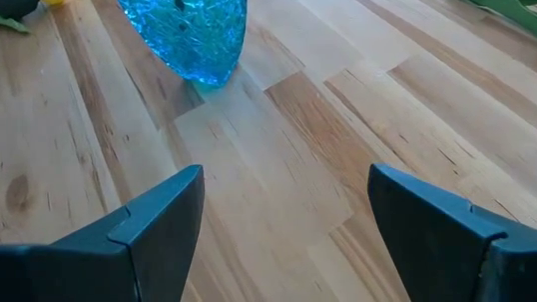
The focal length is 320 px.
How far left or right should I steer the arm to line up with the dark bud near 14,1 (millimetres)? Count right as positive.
-275

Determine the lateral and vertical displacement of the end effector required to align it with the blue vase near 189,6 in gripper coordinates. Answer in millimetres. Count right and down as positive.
[-56, -53]

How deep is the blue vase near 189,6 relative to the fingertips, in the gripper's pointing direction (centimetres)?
12.2

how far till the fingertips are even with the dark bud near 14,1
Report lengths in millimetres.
270

